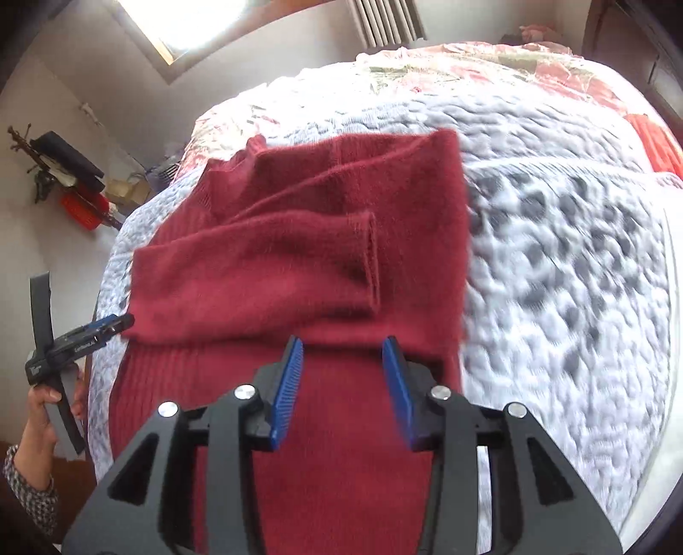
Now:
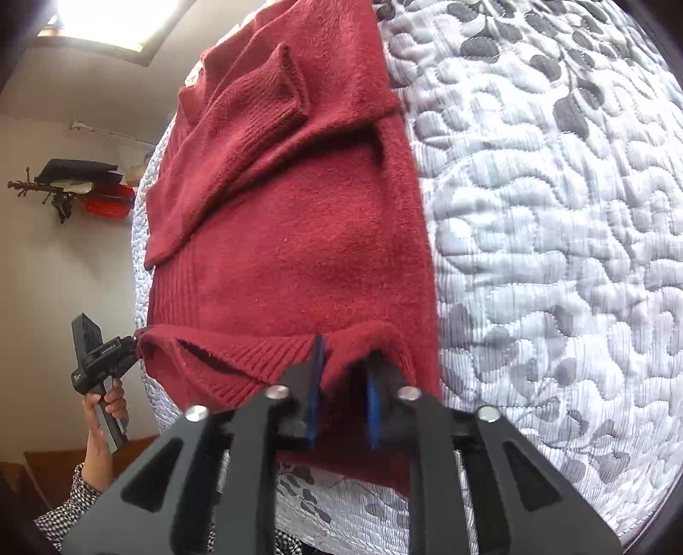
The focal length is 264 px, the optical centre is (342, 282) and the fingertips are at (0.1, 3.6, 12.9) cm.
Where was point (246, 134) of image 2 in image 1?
[298, 292]
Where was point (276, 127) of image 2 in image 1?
[340, 308]
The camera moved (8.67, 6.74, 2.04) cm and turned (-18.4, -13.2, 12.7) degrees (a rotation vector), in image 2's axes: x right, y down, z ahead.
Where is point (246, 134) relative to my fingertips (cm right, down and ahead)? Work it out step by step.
Same point in image 1: (298, 292)
Lens distortion: too large to triangulate
Estimated depth ≈ 17.7 cm
Right of the camera ≈ -7.7 cm
Down from the camera ≈ -11.9 cm
Offset = (right, down, depth) - fingertips = (-7.7, -11.9, 17.7) - (0.1, 3.6, 12.9) = (-7.8, -15.5, 4.8) cm
Between the fingers? no
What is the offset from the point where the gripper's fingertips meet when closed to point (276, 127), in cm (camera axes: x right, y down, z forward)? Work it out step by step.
Same point in image 1: (340, 308)
Lens distortion: too large to triangulate
Estimated depth ≈ 16.1 cm
Right of the camera ≈ -4.7 cm
Down from the camera ≈ -11.1 cm
Offset = (right, down, depth) - fingertips = (-4.7, -11.1, 16.1) - (0.1, 3.6, 12.9) = (-4.8, -14.7, 3.2) cm
Between the fingers? no
